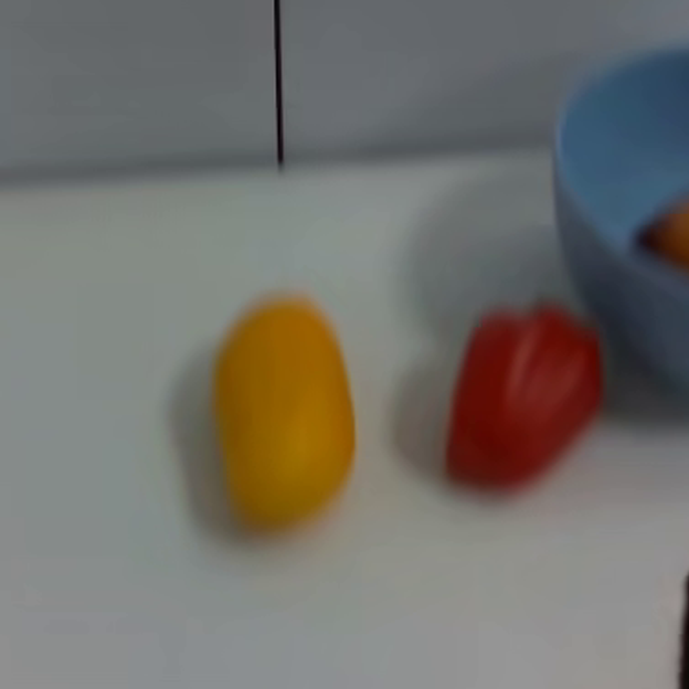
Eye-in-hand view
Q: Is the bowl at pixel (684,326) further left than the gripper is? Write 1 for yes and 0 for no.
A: 0
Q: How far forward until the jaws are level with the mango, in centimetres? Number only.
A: 28.3
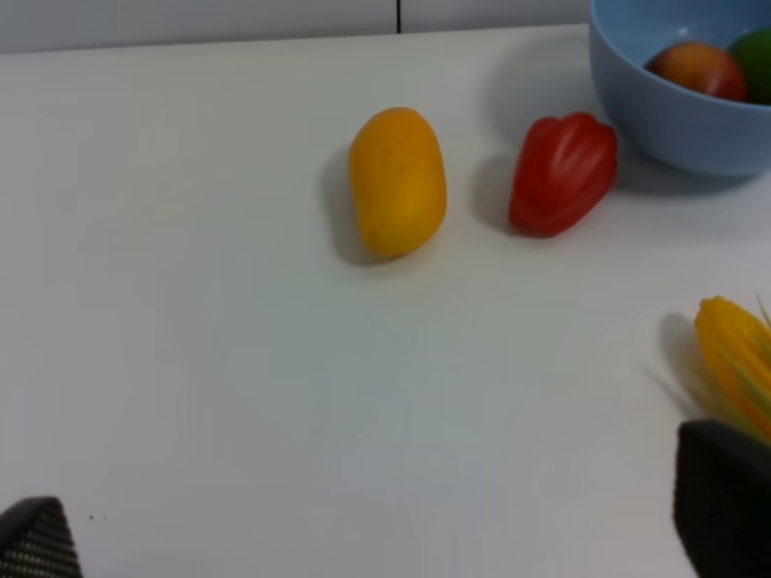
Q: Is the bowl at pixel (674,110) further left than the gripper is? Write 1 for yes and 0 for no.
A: 0
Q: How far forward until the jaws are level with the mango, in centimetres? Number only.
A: 28.5
